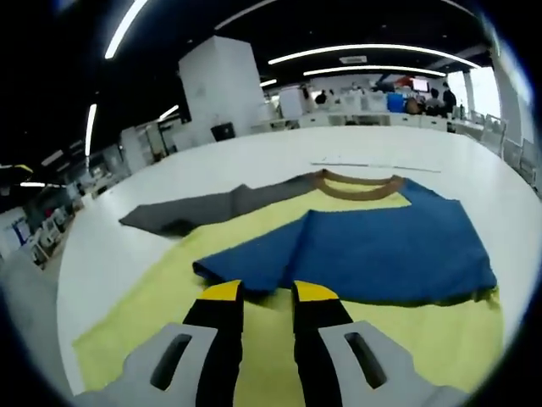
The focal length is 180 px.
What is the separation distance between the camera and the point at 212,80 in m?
2.33

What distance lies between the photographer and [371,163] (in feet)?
1.02

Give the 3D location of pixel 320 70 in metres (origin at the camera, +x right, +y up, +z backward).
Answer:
(2.005, 5.023, -5.185)

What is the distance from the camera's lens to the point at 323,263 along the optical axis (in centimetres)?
13.9

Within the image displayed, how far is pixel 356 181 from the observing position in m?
0.25

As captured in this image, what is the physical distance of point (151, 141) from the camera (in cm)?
571.1

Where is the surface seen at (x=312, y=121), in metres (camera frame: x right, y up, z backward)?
(0.565, 1.042, -2.055)

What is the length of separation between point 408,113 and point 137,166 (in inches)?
305.05

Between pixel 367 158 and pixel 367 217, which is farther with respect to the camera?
pixel 367 158

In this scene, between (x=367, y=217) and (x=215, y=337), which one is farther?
(x=367, y=217)

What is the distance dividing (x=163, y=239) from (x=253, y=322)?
0.19 m

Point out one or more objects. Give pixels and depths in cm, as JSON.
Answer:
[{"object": "collar", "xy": [360, 185], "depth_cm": 24.0}, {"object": "blue sleeve", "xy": [381, 250], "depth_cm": 13.0}]

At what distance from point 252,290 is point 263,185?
0.22 meters

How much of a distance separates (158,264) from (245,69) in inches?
136.01

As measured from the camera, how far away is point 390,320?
0.08 m

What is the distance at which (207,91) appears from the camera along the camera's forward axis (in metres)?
2.47

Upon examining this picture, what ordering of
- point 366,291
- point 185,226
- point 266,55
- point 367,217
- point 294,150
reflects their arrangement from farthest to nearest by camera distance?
point 266,55 → point 294,150 → point 185,226 → point 367,217 → point 366,291

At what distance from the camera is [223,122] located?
8.698 feet
